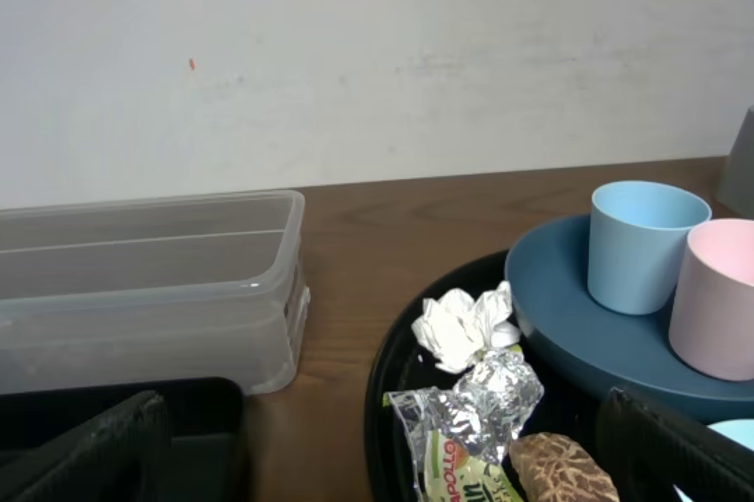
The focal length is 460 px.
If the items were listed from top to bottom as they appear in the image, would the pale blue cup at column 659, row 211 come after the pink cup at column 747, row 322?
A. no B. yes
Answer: A
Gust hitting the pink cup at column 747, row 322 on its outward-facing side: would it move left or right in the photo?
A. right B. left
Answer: B
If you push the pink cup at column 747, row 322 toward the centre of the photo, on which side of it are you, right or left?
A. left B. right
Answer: B
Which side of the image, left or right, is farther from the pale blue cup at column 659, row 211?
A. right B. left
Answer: B
